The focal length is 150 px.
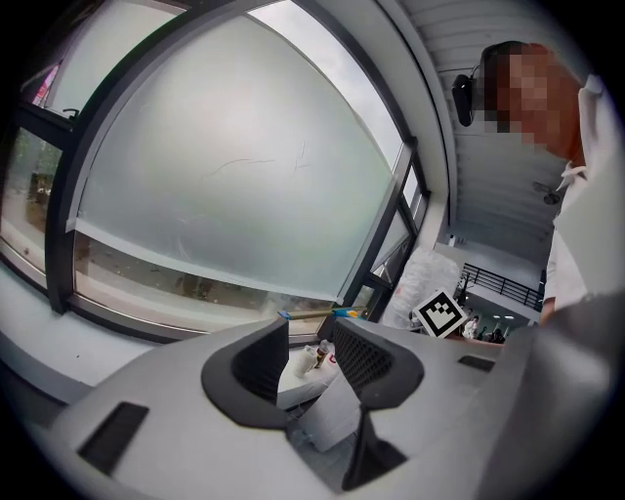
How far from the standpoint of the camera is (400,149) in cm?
120.0

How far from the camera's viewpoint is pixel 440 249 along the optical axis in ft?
4.80

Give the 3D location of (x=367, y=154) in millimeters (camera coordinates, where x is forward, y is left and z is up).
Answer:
(915, -413, 673)

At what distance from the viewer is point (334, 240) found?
955 millimetres

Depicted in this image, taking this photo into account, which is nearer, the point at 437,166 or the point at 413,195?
the point at 437,166

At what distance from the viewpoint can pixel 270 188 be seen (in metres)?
0.62

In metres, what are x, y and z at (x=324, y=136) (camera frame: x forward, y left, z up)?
(0.692, -0.080, 0.616)

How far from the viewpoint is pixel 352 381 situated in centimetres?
7.5

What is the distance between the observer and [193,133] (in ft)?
1.24

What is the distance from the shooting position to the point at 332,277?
105.3cm

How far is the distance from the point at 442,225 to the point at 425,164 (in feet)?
2.71

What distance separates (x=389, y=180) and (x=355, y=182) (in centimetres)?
48.5

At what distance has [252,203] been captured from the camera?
59.9 centimetres

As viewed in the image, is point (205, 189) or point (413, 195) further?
point (413, 195)

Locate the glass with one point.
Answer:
(234, 175)

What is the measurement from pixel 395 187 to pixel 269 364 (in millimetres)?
1458

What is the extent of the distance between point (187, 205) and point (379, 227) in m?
1.23

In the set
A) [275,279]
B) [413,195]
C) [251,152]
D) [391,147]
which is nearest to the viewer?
[251,152]
